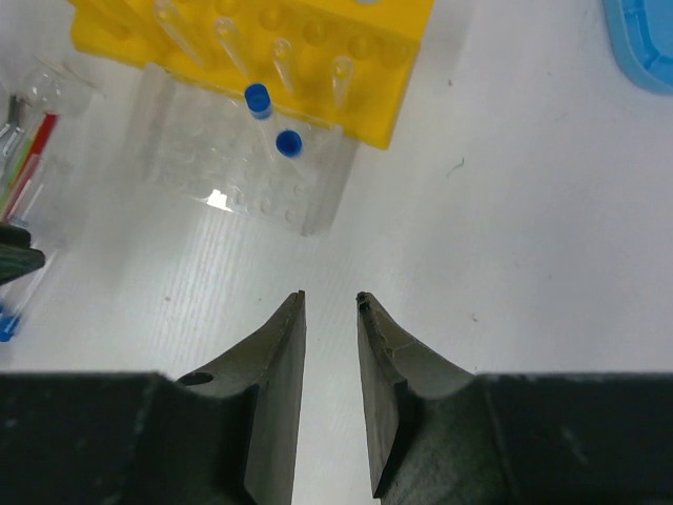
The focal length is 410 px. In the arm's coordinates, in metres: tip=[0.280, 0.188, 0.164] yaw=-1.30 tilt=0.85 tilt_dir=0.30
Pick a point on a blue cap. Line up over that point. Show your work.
Blue cap: pixel (258, 99)
Going straight down, the gripper lands at: (339, 268)
Gap right in the image ≈ -0.040 m
Gap up in the image ≈ 0.093 m
Image right, in the arm's axes = (cos(yaw), sin(yaw)) = (cos(-1.30), sin(-1.30)) = (0.267, -0.964)
Image up, in the arm's axes = (-sin(yaw), cos(yaw)) = (0.964, 0.267)
Move = gap right × image right + gap up × image up = -0.040 × (0.267, -0.964) + 0.093 × (0.964, 0.267) = (0.079, 0.063) m
Target = tip + move = (0.280, 0.188) + (0.079, 0.063) = (0.359, 0.251) m
Distance to move = √(0.079² + 0.063²) = 0.101 m
Lined up to begin with (within 0.02 m)? 0.101 ≥ 0.02, so no
